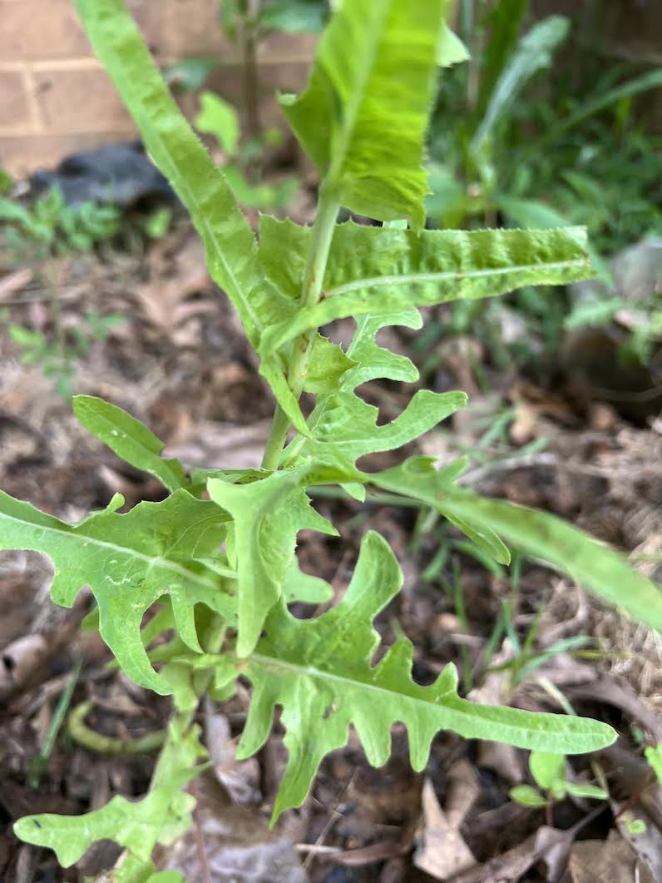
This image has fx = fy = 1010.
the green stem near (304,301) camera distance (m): 0.344
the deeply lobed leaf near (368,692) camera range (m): 0.404
